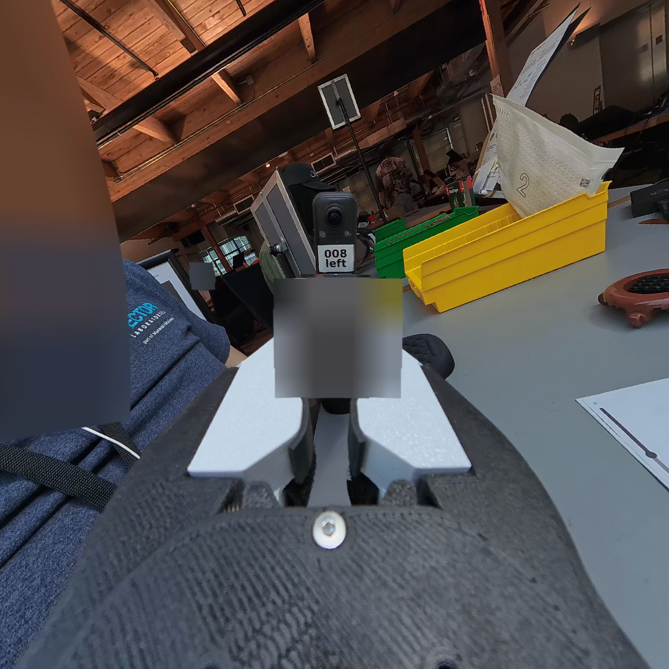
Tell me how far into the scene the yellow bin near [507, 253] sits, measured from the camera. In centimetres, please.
around 45.1 cm
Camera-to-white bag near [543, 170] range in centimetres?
around 45.6 cm
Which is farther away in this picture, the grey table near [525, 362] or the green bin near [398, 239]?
the green bin
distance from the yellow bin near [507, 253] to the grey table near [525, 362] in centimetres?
around 23.0 cm
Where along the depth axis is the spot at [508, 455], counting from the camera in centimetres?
around 6.7 cm
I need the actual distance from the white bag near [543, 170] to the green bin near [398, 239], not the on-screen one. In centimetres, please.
around 35.0 cm
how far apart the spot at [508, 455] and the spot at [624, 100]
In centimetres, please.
around 775.5 cm
